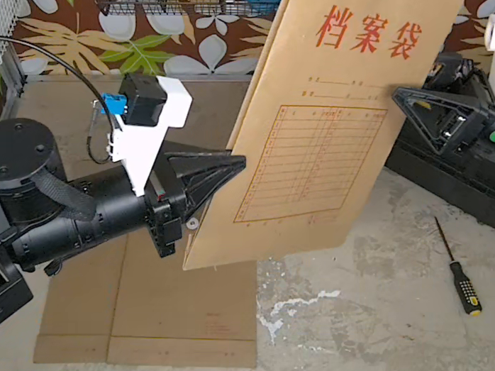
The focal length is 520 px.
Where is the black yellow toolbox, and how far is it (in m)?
(466, 177), 0.921 m
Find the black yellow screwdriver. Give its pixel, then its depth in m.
(466, 294), 0.880 m
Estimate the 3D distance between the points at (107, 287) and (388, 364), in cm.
48.5
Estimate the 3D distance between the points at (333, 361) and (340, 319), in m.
0.069
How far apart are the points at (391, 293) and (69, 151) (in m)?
0.697
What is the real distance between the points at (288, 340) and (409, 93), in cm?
51.3
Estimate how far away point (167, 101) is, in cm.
38.2
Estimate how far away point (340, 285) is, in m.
0.918
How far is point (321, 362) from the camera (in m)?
0.840
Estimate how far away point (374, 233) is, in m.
0.981
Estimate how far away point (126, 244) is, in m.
0.951
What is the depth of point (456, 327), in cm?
87.3
